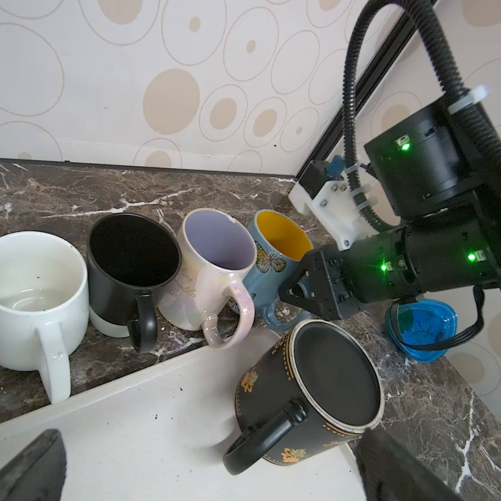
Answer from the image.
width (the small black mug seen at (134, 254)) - 6.8 cm
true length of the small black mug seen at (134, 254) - 12.2 cm
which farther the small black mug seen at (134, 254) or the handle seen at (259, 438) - The small black mug
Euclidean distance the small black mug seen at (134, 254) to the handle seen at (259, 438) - 21.4 cm
